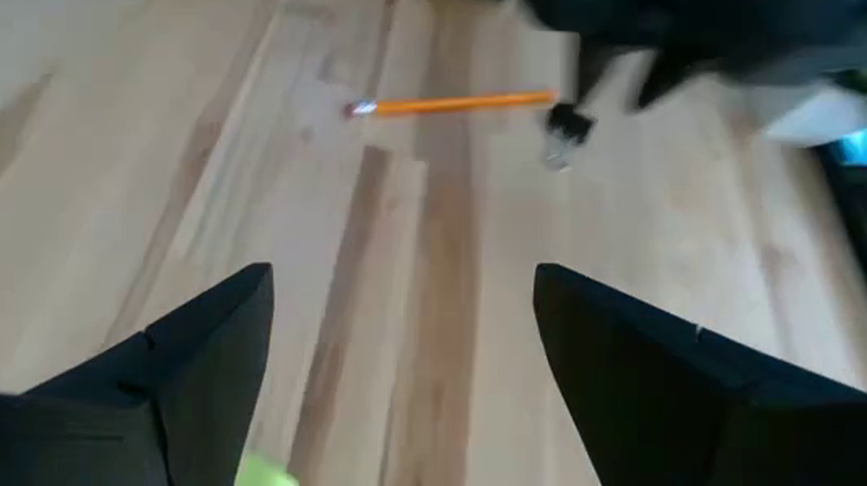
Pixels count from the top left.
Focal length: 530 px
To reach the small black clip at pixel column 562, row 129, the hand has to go right.
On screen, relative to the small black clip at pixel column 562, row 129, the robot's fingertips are lower.
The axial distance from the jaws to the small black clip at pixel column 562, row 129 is 30.3 cm.
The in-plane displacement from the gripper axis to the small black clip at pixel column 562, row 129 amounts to 14.3 cm right and 4.0 cm down.
